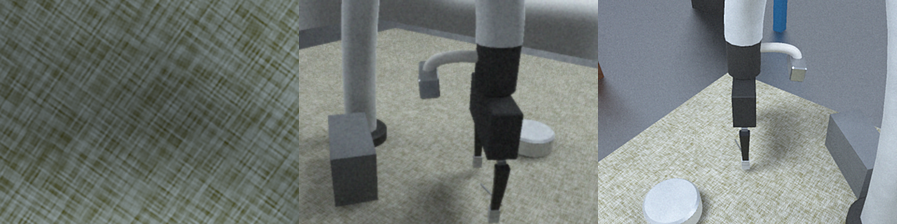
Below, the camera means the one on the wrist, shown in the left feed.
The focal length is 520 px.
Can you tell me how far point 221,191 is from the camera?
0.547ft

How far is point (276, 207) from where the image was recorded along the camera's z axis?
16.8 cm

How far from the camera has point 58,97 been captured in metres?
0.163

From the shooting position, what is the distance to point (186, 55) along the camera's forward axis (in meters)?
0.161

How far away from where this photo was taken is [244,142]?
0.541ft
